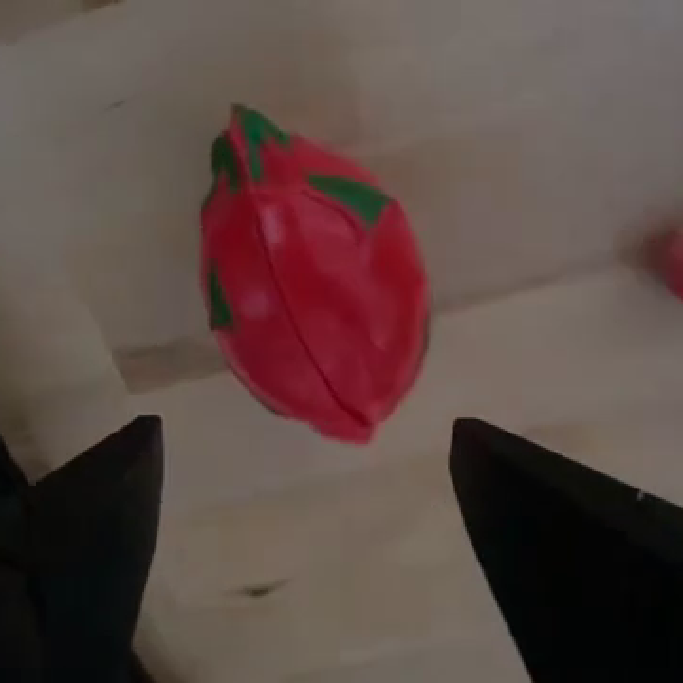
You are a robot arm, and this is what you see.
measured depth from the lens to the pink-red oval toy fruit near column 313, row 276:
10.8 centimetres
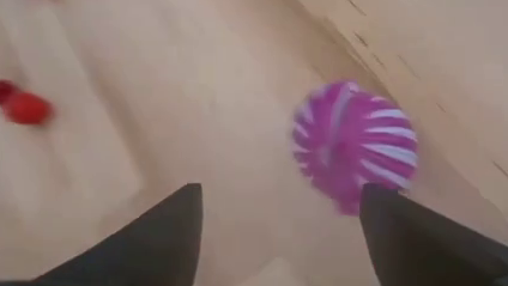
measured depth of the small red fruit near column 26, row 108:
26.6 centimetres
